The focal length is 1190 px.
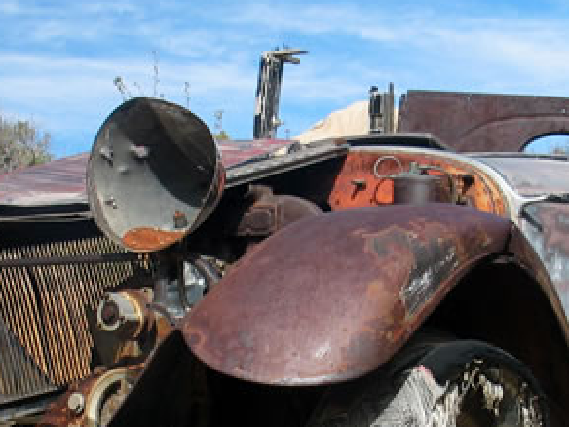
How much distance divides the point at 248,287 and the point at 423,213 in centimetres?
49

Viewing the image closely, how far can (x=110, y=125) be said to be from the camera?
10.5 ft

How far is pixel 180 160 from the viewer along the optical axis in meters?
3.24

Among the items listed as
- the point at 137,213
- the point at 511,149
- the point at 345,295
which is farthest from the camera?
the point at 511,149

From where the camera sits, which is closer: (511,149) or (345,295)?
(345,295)

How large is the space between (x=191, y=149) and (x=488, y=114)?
3.13 meters

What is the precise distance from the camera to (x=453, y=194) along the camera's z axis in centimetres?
374

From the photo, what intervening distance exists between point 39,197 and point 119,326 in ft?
2.47

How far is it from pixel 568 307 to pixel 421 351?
3.99ft

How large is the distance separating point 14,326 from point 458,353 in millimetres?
1746

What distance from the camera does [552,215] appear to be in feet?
12.5

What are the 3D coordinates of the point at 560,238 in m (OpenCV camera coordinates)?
(0.89, 0.08, 3.83)

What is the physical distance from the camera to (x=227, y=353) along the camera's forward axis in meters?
2.50

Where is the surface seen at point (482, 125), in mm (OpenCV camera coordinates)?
(1004, -443, 6052)

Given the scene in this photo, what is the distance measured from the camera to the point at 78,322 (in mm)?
4052

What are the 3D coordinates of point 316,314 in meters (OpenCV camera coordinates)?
(0.07, 0.21, 2.50)

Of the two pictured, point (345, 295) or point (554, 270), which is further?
point (554, 270)

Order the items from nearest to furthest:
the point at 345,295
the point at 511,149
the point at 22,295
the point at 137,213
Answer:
the point at 345,295
the point at 137,213
the point at 22,295
the point at 511,149

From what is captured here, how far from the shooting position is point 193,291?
3.44 metres

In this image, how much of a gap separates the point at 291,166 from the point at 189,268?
1.77ft

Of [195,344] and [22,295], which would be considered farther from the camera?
[22,295]

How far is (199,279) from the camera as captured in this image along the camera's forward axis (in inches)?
135

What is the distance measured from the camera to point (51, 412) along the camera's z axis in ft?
11.0
